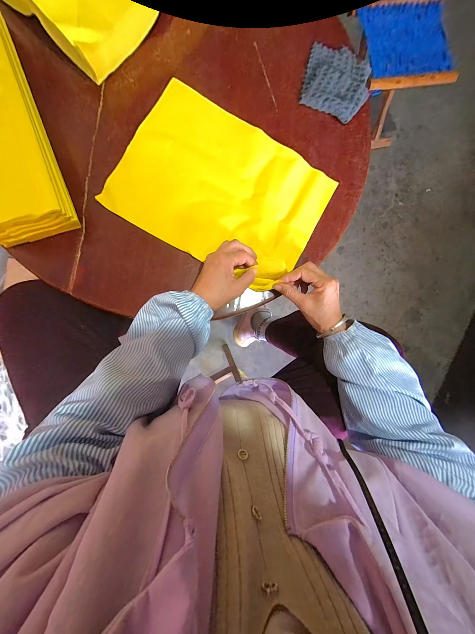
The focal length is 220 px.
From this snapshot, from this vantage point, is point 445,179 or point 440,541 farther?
point 445,179

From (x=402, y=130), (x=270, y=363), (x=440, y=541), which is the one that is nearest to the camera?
(x=440, y=541)

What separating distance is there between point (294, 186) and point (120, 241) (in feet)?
1.093

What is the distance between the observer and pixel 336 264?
970 mm

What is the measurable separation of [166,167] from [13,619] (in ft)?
1.648

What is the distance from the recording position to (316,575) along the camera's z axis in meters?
0.153

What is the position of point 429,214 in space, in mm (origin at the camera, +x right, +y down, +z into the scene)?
(920, -491, 1038)

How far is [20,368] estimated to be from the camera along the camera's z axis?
336 mm

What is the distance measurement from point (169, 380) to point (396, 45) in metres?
1.196

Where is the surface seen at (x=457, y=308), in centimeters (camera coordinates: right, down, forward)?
(107.5, -4.2, 105.9)

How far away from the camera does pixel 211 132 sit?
395 mm

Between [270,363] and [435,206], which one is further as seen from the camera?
[435,206]

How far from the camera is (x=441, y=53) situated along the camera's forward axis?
2.313ft

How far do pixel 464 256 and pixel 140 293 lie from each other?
162.3 centimetres

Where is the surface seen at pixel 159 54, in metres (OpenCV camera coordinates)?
(-0.140, -0.469, 0.387)

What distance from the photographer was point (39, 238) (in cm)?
35.3

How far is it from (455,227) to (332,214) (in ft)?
3.735

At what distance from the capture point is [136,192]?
0.378 m

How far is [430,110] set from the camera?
1010mm

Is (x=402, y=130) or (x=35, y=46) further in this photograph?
(x=402, y=130)

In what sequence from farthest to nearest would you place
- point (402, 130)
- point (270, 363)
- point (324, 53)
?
point (402, 130), point (270, 363), point (324, 53)

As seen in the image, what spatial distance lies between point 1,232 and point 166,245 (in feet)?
0.740

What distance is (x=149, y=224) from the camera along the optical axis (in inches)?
14.88
